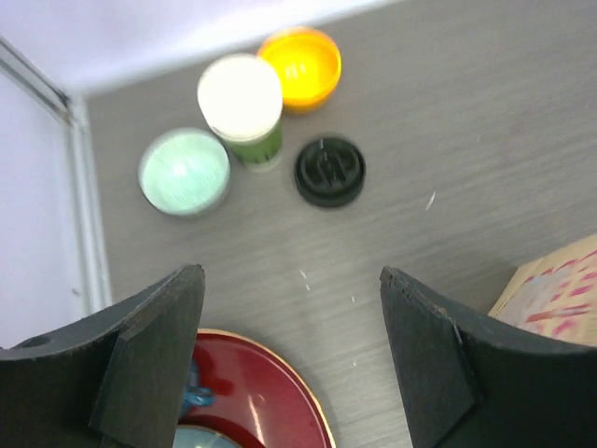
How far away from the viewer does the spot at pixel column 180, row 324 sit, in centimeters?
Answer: 11.9 centimeters
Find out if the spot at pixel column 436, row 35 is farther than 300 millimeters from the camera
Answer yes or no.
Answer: yes
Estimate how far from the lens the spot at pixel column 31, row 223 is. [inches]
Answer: 18.1 inches
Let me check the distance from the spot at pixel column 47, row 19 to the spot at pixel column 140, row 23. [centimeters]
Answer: 11.4 centimeters
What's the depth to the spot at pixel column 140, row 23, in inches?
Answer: 20.5 inches
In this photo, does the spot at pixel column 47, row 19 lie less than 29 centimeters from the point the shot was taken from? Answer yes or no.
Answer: no
